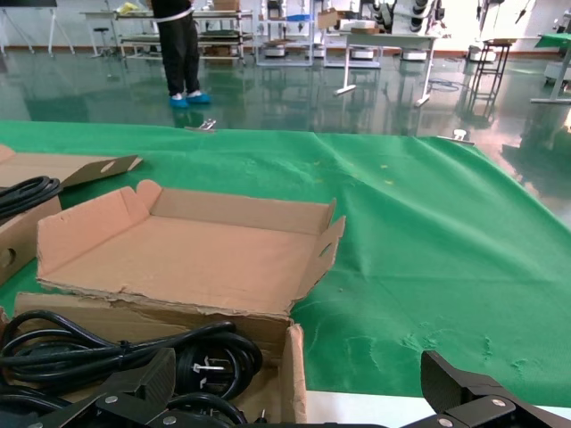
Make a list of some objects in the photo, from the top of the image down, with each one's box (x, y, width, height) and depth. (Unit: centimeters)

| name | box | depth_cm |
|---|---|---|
| metal shelf rack | [253, 0, 62, 67] | 491.8 |
| open cardboard box | [317, 8, 22, 21] | 340.9 |
| metal shelf rack | [116, 11, 137, 53] | 523.3 |
| white folding table | [79, 11, 38, 46] | 531.5 |
| metal shelf rack | [323, 31, 60, 38] | 466.0 |
| white folding table | [335, 33, 102, 74] | 298.7 |
| green tablecloth | [0, 122, 571, 284] | 39.5 |
| open cardboard box | [0, 144, 141, 141] | 36.0 |
| black power cable | [0, 176, 62, 43] | 37.3 |
| open cardboard box | [15, 180, 330, 243] | 35.0 |
| black power cable | [0, 310, 262, 89] | 25.2 |
| black power cable | [0, 386, 70, 28] | 23.5 |
| black power cable | [168, 392, 80, 32] | 21.7 |

